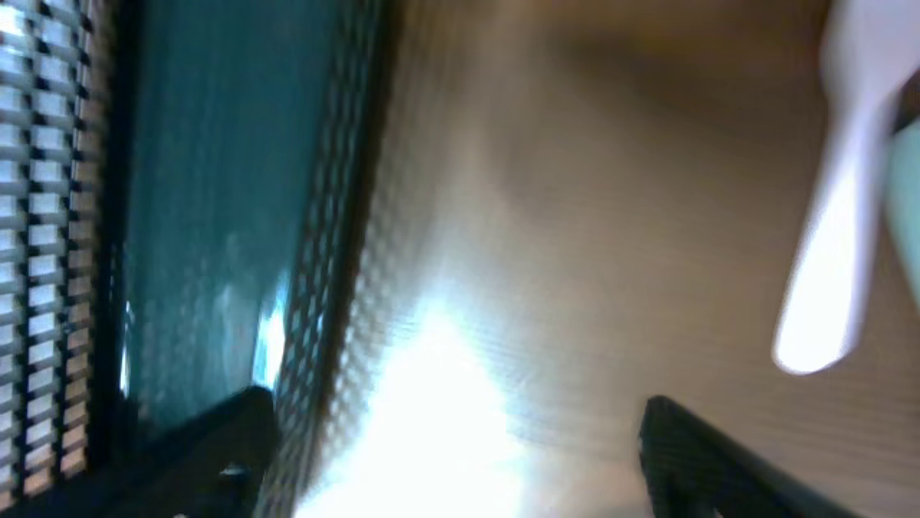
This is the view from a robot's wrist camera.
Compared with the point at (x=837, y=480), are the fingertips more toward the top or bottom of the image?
top
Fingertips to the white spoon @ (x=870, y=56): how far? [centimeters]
19.1 centimeters
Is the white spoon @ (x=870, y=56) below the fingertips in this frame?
no
